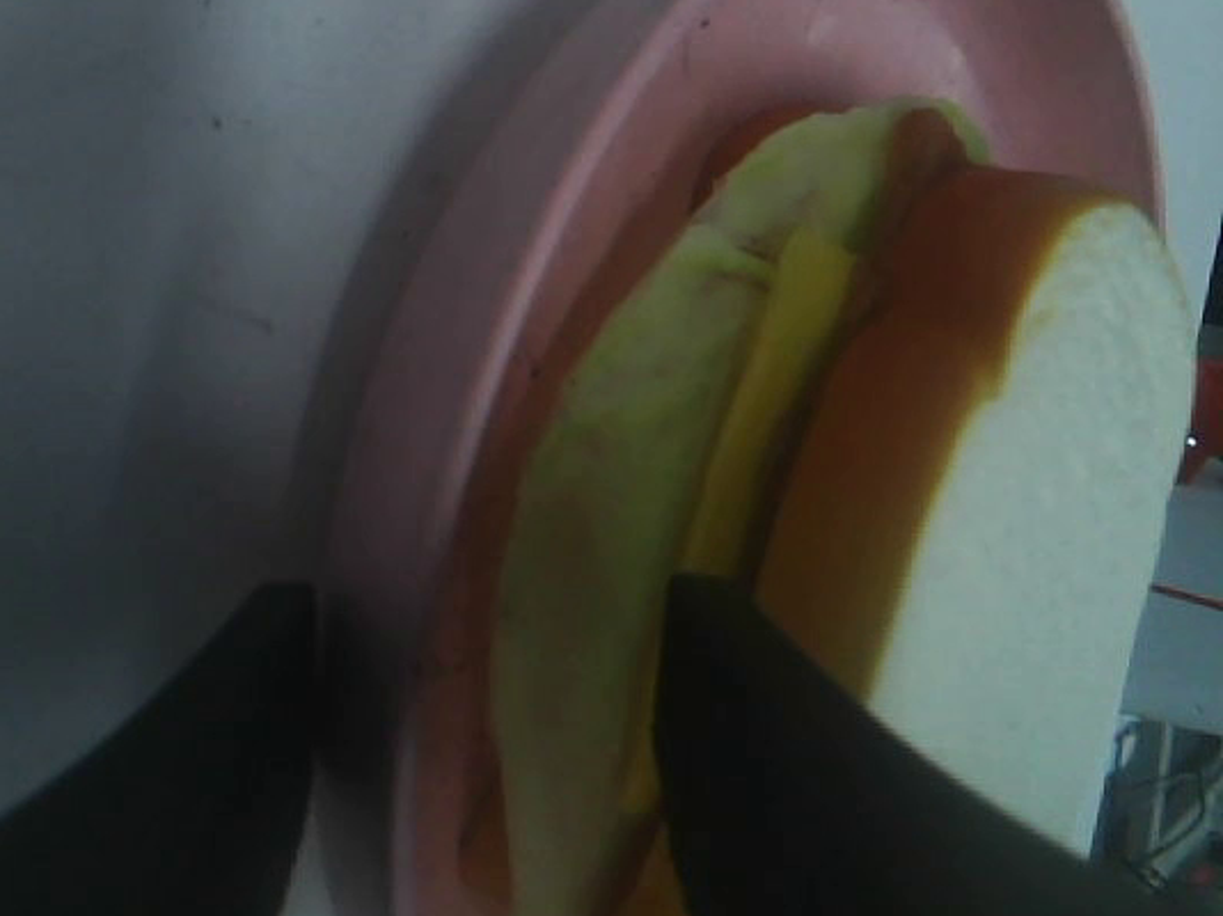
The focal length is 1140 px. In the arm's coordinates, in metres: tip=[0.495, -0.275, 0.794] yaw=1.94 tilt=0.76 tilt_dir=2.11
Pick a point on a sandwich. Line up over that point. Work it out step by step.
Sandwich: at (834, 550)
Going straight down, the gripper lands at: (304, 564)
Offset right in the picture: about 0.047 m
Offset up in the picture: about 0.003 m
Picture right, in the arm's axes = (cos(yaw), sin(yaw)) = (cos(1.94), sin(1.94)) = (-0.361, 0.933)
Picture up, in the arm's axes = (-sin(yaw), cos(yaw)) = (-0.933, -0.361)
Move = offset right * picture right + offset up * picture up = 0.047 * (-0.361, 0.933) + 0.003 * (-0.933, -0.361) = (-0.020, 0.043) m
New position = tip + move = (0.495, -0.275) + (-0.020, 0.043) = (0.475, -0.232) m
Distance to move = sqrt((-0.020)^2 + 0.043^2) = 0.047 m
Lined up already (within 0.02 m)? 0.047 >= 0.02, so no
